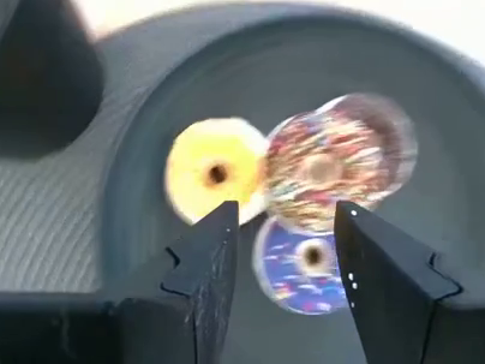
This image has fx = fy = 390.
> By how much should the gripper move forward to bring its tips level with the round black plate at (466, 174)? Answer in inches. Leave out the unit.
3.1
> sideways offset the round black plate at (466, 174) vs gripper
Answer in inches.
3.7 to the right
